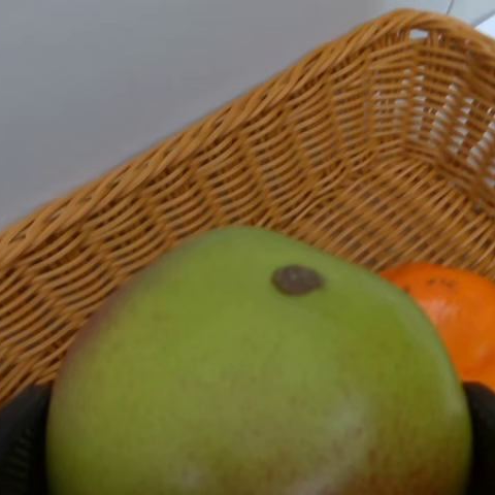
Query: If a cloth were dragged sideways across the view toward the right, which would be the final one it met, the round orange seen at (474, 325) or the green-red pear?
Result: The round orange.
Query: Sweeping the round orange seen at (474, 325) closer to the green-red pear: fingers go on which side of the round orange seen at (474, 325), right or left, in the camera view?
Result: Right.
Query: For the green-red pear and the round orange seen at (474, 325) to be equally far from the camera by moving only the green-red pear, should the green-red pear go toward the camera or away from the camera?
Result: Away from the camera.
